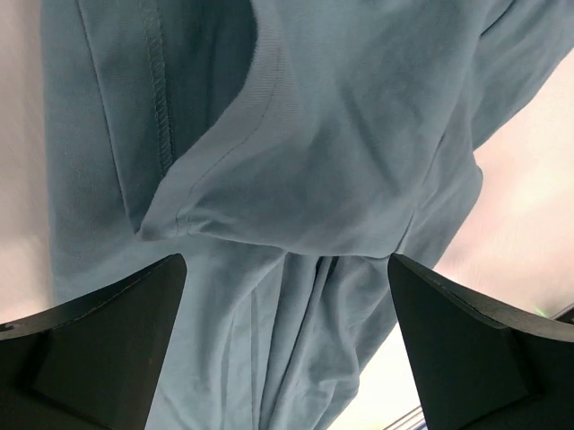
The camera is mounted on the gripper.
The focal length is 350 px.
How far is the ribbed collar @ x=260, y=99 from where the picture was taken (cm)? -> 13.6 cm
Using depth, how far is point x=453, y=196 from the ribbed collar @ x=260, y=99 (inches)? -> 5.1 in
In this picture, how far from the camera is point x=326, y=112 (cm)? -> 15.5 cm
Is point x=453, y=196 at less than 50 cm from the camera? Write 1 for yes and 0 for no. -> 1
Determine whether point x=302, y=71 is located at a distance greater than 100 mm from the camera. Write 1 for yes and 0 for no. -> 1
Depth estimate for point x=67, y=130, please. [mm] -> 121 mm
